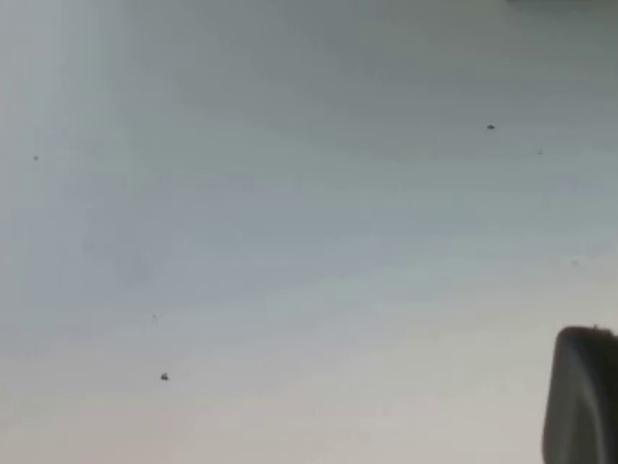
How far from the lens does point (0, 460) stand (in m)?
0.283

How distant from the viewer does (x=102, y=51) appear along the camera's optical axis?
1.520ft

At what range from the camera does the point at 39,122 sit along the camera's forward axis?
16.55 inches

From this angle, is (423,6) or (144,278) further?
(423,6)

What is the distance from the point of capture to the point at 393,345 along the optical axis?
289 mm

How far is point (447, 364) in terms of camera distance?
0.281m

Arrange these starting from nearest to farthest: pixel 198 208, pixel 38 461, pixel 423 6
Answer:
pixel 38 461
pixel 198 208
pixel 423 6

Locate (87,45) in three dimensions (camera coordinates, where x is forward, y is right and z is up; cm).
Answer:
(47.0, -11.9, 10.0)

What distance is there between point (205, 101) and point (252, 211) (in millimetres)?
88

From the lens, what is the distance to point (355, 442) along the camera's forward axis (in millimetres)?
266

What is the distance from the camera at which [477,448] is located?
0.848 ft

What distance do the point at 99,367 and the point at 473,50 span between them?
8.88 inches

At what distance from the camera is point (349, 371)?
28.5cm

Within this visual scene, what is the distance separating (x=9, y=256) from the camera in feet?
1.156

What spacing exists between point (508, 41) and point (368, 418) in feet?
0.708

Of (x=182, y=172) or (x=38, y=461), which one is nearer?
(x=38, y=461)

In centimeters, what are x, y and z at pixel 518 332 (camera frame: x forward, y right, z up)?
(28.6, 6.7, -3.2)

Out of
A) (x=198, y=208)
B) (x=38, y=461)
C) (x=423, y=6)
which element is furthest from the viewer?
(x=423, y=6)

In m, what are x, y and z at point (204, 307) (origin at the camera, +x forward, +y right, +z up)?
(0.314, -0.037, -0.027)

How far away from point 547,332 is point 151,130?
0.204 m

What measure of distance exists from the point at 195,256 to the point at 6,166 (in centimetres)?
12.1

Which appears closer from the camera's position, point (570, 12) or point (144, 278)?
point (144, 278)

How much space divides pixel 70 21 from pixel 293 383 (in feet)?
0.979
